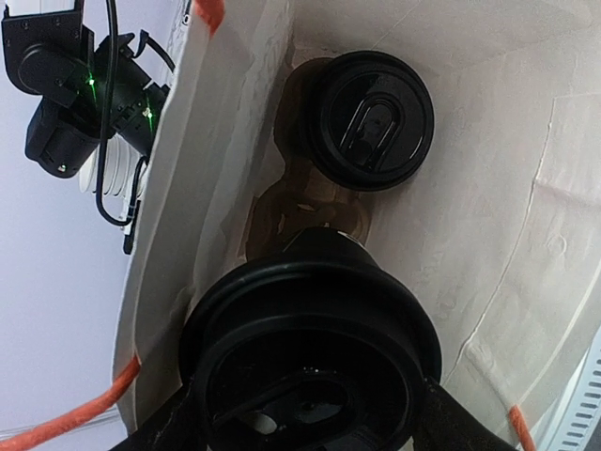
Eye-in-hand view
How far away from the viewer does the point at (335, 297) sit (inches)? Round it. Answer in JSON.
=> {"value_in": 3}
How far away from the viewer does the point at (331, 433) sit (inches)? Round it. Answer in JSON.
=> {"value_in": 3}
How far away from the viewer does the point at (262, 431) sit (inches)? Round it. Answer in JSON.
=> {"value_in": 3}
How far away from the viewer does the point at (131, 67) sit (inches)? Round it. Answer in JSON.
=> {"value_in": 8}
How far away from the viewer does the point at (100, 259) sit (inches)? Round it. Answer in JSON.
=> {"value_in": 24}
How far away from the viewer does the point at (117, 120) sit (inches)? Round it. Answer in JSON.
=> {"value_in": 9}
